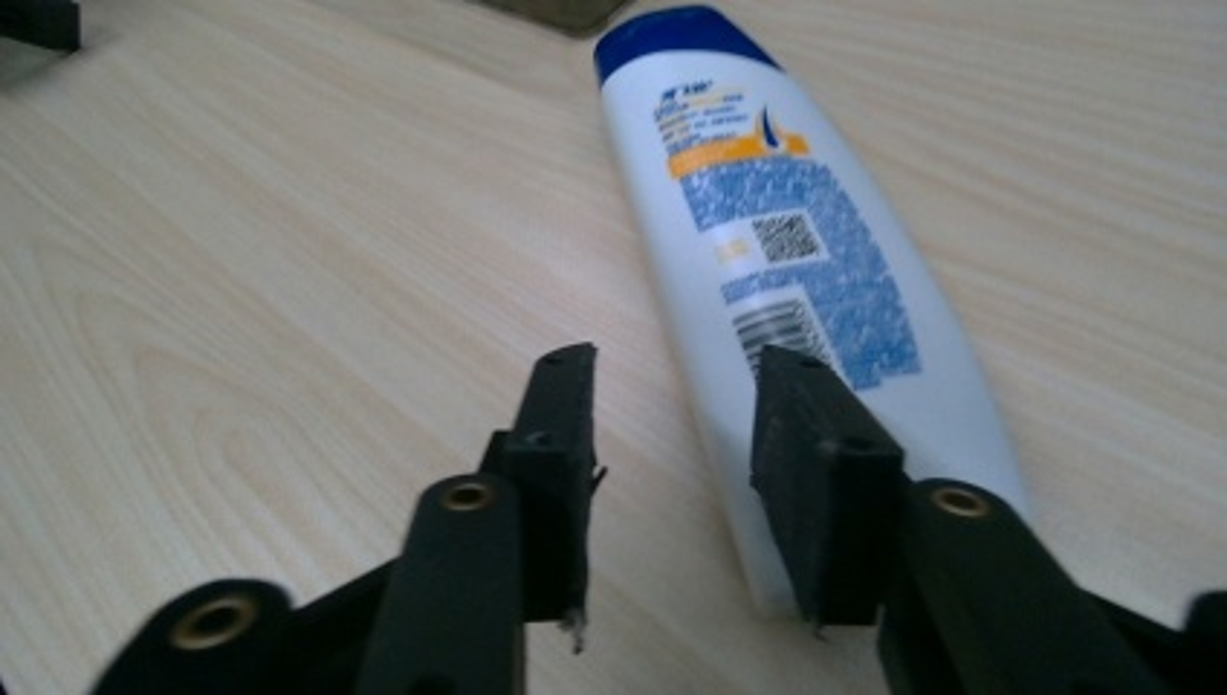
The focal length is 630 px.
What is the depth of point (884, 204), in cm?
15.1
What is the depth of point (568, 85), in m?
0.231
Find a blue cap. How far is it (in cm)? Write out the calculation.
Position in the image: (649, 30)
Edges: (593, 49), (743, 34)
Span in the image = √((743 - 593)² + (49 - 34)²) = 151 px
Real span ≈ 4.5 cm
Depth = focal length × real span / span in the image = 630 × 4.5 / 151 = 18.8 cm
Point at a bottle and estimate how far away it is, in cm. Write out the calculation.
Position in the image: (785, 259)
Edges: (672, 328), (915, 251)
Span in the image = √((915 - 672)² + (328 - 251)²) = 255 px
Real span ≈ 5.8 cm
Depth = focal length × real span / span in the image = 630 × 5.8 / 255 = 14.3 cm
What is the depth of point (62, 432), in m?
0.188
